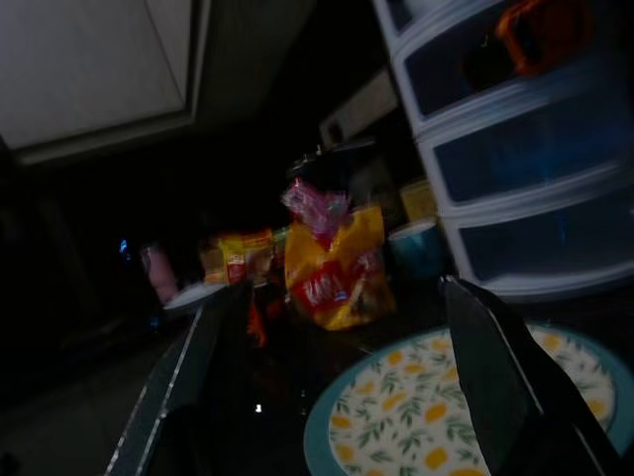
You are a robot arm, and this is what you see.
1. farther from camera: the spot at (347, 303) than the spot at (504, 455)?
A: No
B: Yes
B
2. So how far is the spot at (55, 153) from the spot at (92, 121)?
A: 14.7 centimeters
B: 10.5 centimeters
A
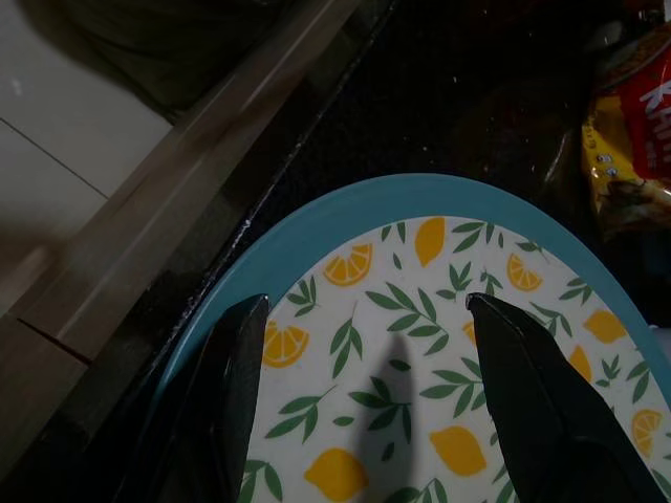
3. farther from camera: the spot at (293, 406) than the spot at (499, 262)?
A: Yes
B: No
B
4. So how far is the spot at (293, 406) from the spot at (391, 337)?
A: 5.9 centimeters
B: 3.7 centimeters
B
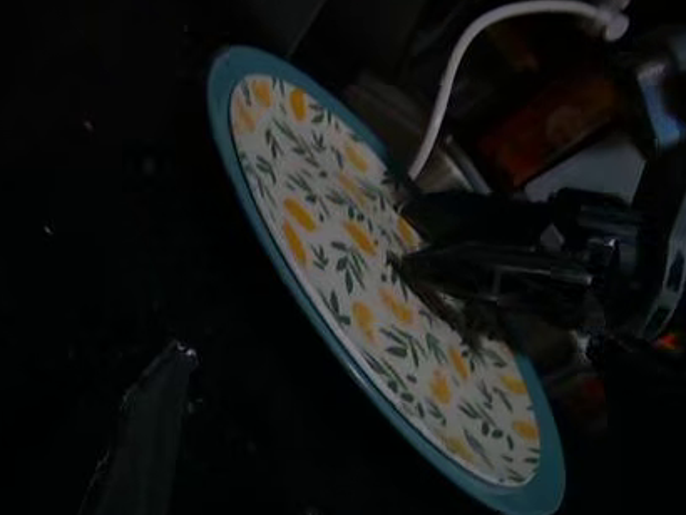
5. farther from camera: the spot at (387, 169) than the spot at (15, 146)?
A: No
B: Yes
B
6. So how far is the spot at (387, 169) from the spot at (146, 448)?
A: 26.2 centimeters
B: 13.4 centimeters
A
